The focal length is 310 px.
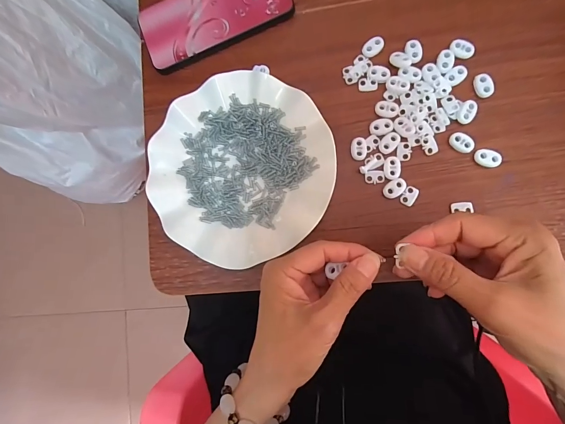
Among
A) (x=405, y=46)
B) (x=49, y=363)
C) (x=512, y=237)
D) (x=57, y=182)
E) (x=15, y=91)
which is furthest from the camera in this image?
(x=49, y=363)

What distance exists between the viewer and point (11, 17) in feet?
1.453

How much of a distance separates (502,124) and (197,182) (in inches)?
11.96

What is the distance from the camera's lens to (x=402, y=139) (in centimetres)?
30.4

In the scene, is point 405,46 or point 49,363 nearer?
point 405,46

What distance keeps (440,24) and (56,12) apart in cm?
55.7

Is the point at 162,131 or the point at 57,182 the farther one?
the point at 57,182

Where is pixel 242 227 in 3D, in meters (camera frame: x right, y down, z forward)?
(-0.041, 0.015, 0.314)

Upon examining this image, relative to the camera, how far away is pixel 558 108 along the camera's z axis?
0.289 m

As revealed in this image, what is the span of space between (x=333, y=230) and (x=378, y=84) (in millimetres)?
153

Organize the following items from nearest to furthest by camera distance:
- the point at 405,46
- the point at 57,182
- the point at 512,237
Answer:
the point at 512,237 < the point at 405,46 < the point at 57,182

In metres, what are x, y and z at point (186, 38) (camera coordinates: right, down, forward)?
(-0.104, -0.189, 0.337)

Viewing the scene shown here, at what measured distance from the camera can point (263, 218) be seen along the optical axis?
0.311m

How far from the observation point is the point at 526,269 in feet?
0.609

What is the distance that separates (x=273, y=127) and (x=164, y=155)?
4.58 inches

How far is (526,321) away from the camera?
175 mm

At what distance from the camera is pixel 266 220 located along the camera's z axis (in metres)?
0.311

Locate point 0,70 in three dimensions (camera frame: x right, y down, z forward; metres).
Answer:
(-0.394, -0.198, 0.433)

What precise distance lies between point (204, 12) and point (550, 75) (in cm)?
35.5

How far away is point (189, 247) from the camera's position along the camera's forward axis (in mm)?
306

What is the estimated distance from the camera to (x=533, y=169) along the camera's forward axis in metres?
0.290

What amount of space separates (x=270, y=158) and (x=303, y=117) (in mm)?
52

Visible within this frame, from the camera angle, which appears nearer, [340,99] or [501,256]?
[501,256]
